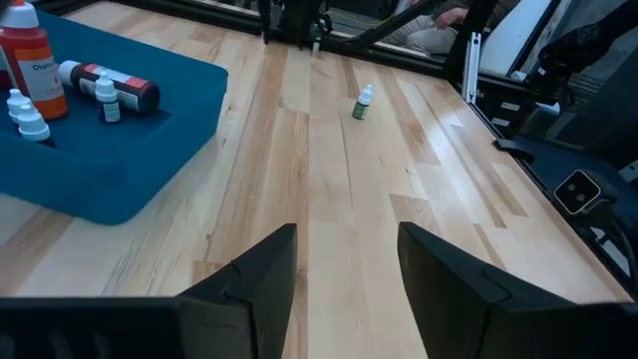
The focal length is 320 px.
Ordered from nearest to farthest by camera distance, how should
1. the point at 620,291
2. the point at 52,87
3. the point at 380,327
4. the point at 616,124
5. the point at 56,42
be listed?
the point at 380,327
the point at 52,87
the point at 620,291
the point at 56,42
the point at 616,124

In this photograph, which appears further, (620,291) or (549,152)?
(549,152)

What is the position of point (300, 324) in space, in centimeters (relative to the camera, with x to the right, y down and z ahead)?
(-1.4, 9.5, 21.6)

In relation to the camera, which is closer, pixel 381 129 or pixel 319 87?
pixel 381 129

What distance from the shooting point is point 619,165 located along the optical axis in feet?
4.476

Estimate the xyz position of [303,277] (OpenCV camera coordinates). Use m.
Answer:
(-0.014, 0.072, 0.244)

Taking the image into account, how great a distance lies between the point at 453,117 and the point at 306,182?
1.177 feet

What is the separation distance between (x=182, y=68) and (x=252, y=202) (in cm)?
16.7

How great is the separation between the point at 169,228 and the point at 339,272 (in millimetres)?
136

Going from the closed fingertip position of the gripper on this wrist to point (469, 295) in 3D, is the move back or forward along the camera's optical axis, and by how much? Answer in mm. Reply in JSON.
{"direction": "back", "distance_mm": 47}

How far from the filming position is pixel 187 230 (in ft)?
0.823

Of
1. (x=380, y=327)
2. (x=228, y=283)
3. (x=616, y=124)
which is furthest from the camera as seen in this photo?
(x=616, y=124)

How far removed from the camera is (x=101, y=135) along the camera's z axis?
0.310m

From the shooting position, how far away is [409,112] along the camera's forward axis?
535 millimetres

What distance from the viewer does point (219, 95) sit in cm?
32.0

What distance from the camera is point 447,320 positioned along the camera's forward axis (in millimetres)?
72

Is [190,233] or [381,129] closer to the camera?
[190,233]

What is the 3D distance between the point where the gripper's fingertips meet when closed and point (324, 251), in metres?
0.163

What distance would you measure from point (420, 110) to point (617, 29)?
0.476 m

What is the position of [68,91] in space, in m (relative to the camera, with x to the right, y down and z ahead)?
(-0.276, -0.099, 0.348)

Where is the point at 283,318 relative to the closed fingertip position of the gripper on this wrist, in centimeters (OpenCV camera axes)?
(-2.0, 1.7, -2.4)

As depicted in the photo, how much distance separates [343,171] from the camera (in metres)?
0.361

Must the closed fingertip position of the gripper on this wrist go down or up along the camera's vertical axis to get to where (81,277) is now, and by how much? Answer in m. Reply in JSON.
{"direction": "down", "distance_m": 0.042}

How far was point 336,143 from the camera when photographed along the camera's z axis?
40.3cm

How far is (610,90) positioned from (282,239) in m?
1.809

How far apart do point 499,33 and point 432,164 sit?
113.01 inches

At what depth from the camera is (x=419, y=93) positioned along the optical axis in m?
0.622
